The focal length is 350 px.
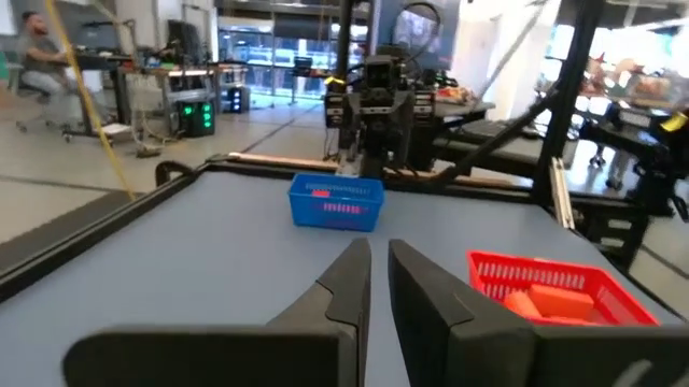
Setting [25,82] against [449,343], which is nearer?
[449,343]

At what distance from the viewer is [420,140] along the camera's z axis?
1041mm

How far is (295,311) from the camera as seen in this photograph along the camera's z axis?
0.063m

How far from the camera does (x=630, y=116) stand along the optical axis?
0.730m

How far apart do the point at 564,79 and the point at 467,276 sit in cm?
47.0

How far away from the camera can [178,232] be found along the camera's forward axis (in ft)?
1.688

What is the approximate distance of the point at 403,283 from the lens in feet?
0.282

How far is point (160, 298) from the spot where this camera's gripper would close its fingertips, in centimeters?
35.4

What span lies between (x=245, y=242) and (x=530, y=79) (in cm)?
485.8

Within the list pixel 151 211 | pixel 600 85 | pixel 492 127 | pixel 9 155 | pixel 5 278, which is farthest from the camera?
pixel 600 85

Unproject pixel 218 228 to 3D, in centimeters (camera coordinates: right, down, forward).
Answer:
(-19.9, 4.9, 53.5)

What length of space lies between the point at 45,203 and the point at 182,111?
7.604ft

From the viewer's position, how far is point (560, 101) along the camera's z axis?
2.237 feet

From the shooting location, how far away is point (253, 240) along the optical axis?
51.2 cm

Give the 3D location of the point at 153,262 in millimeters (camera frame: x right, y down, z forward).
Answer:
(-244, 83, 436)

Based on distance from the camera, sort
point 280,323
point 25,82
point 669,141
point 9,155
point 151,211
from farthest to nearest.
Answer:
point 25,82 > point 9,155 > point 669,141 > point 151,211 > point 280,323

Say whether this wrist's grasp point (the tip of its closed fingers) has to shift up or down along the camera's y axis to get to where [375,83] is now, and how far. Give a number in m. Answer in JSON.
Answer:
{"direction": "up", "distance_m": 0.212}

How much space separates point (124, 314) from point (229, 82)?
17.771ft

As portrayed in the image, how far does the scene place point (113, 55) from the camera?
12.829ft

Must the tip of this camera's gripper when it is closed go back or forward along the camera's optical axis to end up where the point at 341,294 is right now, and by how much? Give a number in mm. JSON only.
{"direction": "back", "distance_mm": 40}

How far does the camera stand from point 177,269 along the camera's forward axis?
0.428m

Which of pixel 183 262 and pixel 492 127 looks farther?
pixel 492 127

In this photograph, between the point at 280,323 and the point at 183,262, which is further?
the point at 183,262

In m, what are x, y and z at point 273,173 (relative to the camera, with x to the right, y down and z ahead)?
(-0.164, -0.052, 0.779)

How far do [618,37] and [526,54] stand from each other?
1093mm

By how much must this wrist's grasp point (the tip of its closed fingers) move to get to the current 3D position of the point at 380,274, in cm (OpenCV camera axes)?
(3.3, 8.3, 34.6)

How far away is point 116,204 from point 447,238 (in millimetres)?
2755
